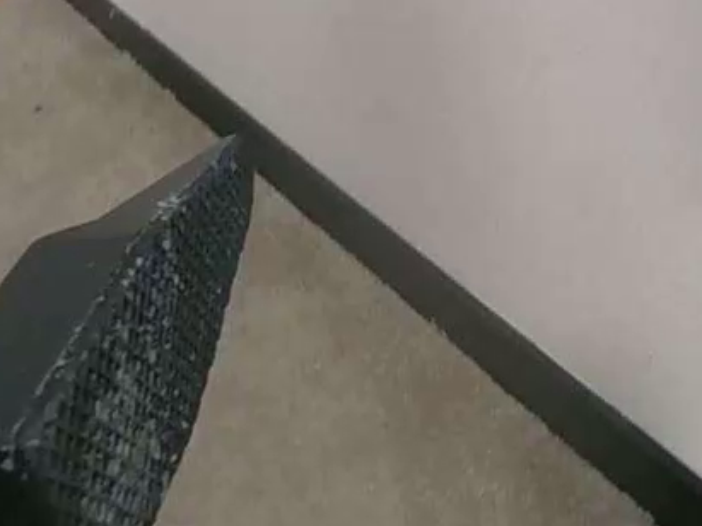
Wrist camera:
Prompt: Depth to point (487, 509), please.
A: 1060 millimetres B: 694 millimetres C: 454 millimetres D: 1621 millimetres
Response: B

Prompt: Say whether point (364, 504) is located less than 300 millimetres from the camera that shot this.
A: Yes B: No
Response: B

Prompt: Tell me the distance between point (520, 487) and point (487, 509).
A: 16 millimetres B: 31 millimetres
Response: B

Prompt: Checking: how far is point (520, 487) from my camera right now?
A: 1518 millimetres B: 702 millimetres
Response: B

Prompt: How far is point (448, 472) from me, looking through this camera?
A: 156 millimetres B: 261 millimetres C: 434 millimetres D: 723 millimetres
Response: D

Prompt: Report the depth value at point (412, 448).
A: 744 millimetres B: 411 millimetres C: 227 millimetres
Response: A

